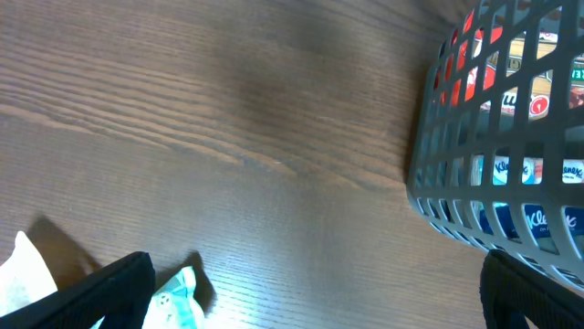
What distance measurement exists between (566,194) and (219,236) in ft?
0.905

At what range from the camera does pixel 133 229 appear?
303 mm

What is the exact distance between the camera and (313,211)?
1.063 ft

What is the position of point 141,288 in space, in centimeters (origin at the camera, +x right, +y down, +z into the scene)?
(-4.7, 3.8, 9.2)

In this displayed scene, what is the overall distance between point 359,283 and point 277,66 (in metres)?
0.258

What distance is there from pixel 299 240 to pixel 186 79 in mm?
215

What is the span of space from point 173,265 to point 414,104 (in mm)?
323

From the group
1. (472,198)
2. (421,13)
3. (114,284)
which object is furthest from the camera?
(421,13)

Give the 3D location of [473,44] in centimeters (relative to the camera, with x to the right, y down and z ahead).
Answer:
(14.8, -10.0, 24.1)

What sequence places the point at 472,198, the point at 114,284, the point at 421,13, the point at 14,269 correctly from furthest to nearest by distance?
1. the point at 421,13
2. the point at 14,269
3. the point at 472,198
4. the point at 114,284

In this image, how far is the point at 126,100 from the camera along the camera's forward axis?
316 millimetres

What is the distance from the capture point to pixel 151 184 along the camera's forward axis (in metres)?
0.309

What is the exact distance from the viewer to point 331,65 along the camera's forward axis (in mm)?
344

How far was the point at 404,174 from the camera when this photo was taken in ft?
1.114

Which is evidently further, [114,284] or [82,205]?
[82,205]

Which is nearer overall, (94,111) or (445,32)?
(94,111)

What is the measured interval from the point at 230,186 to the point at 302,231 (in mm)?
91

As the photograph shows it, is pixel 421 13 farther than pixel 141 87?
Yes

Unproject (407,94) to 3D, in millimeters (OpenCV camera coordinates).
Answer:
(135, -84, 351)

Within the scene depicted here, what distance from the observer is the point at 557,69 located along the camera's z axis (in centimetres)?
14.4

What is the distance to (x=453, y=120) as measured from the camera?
243 mm

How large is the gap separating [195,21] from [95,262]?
0.278 m

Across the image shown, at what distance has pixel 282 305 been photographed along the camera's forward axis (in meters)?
0.310
